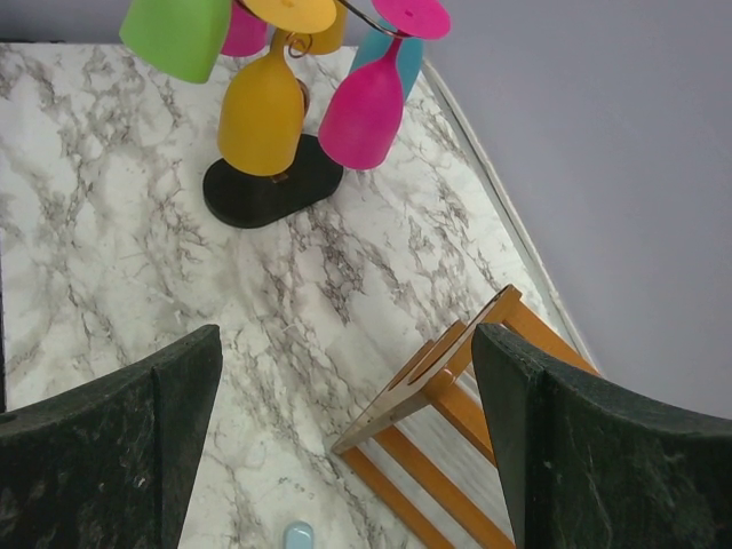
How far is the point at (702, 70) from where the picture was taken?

approx. 49.5 cm

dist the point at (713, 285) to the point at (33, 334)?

approx. 77.9 cm

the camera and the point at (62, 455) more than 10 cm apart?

no

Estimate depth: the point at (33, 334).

approx. 49.3 cm

